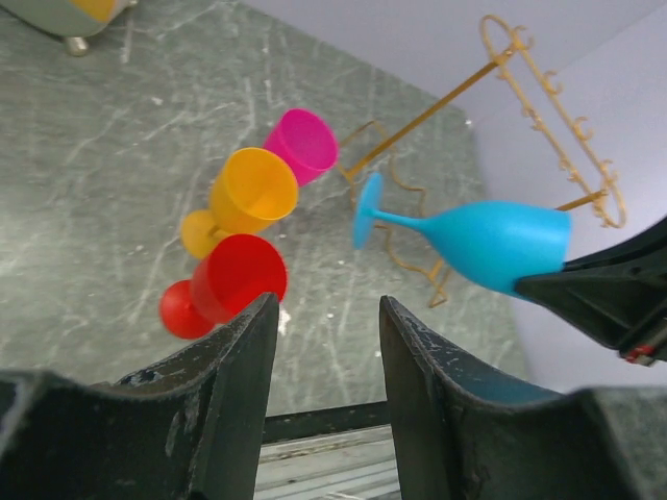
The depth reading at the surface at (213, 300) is 36.1 centimeters.
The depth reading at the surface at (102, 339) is 44.0 centimeters.
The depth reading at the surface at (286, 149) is 46.2 centimeters.
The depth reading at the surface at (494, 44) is 87.2 centimeters.
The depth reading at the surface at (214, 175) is 58.6 centimeters.
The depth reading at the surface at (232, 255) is 40.2 centimeters.
